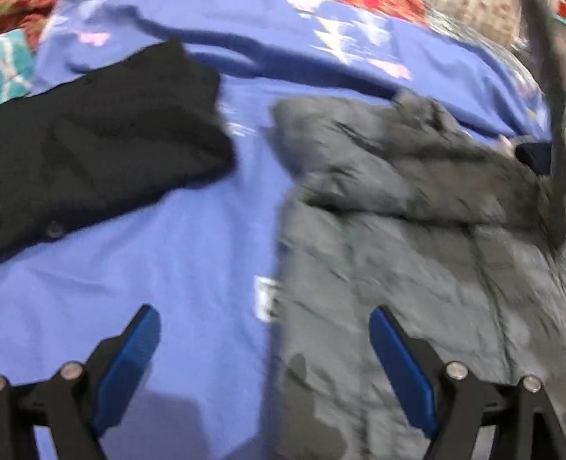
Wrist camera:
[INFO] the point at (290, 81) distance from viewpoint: 0.45 metres
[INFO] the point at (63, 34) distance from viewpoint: 0.36 metres
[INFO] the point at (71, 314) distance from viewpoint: 0.18 metres
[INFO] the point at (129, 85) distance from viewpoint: 0.28 metres
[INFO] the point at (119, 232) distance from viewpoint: 0.23 metres
